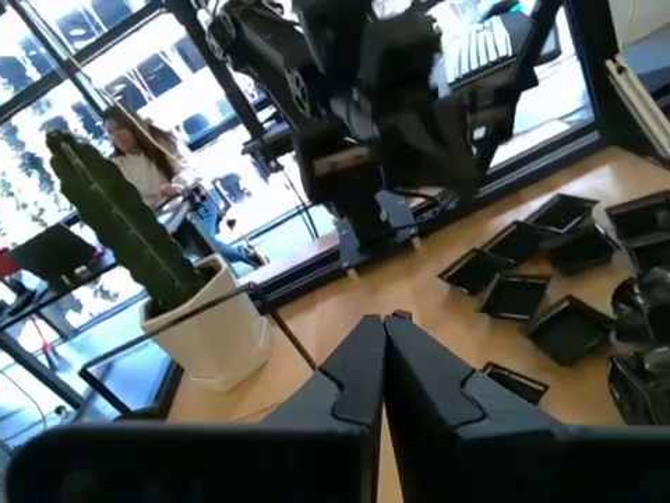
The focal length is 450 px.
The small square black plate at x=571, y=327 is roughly 58 millimetres across.
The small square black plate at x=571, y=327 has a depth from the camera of 399 millimetres.
